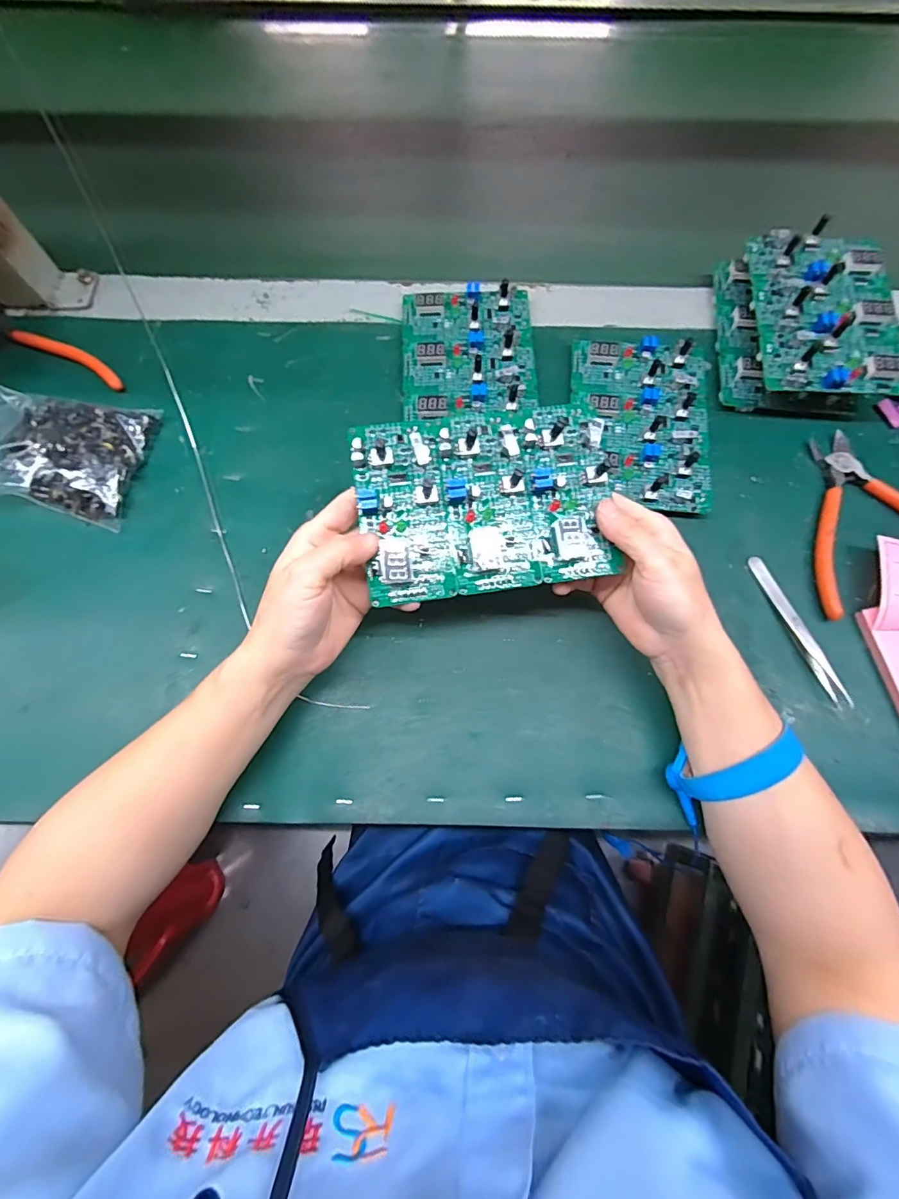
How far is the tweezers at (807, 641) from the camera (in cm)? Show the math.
Edge pixels: (752, 557), (843, 702)
True span across the line of sight ~ 12.1 cm
Span in the image = sqrt((843 - 752)**2 + (702 - 557)**2) = 171 px
Focal length ~ 490 px
Distance from the camera = focal length * true span / span in the image = 490 * 12.1 / 171 = 34.7 cm
